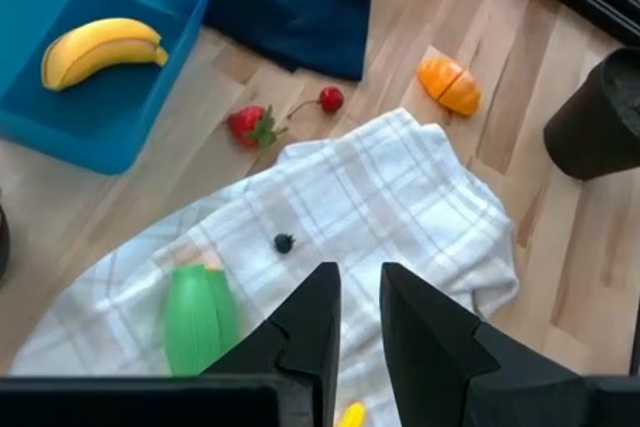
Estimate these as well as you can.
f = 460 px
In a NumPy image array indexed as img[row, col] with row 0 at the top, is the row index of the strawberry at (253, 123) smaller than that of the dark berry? yes
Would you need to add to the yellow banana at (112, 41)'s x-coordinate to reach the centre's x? yes
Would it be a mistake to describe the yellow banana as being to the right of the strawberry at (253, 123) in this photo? yes
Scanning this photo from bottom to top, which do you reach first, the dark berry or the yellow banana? the dark berry
